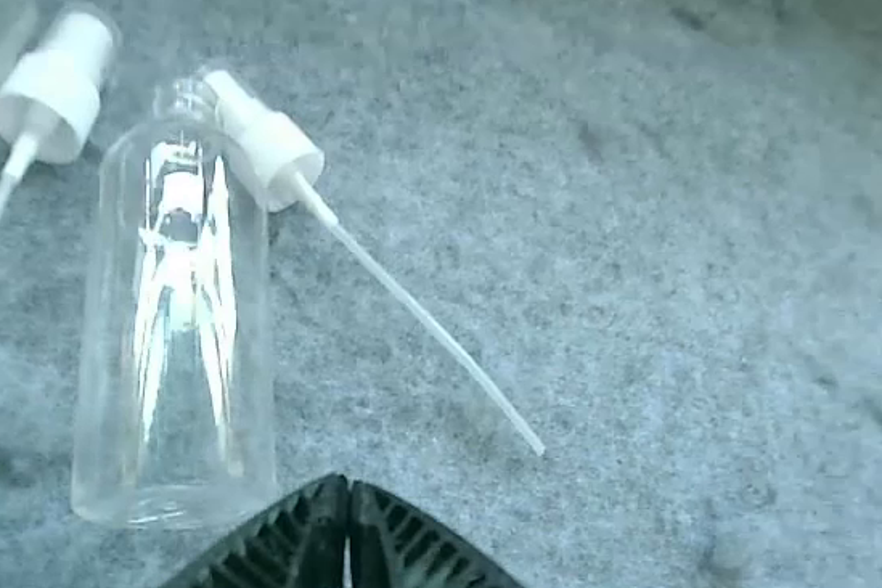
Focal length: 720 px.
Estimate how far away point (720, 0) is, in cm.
35.0
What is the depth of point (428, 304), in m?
0.22
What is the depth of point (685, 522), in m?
0.22
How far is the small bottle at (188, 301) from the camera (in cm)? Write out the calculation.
True span: about 4.6 cm
Opposite edges: (85, 301), (267, 301)
Apparent span = 267 - 85 = 182 px
Distance from the camera = focal length * true span / apparent span = 720 * 4.6 / 182 = 18.2 cm
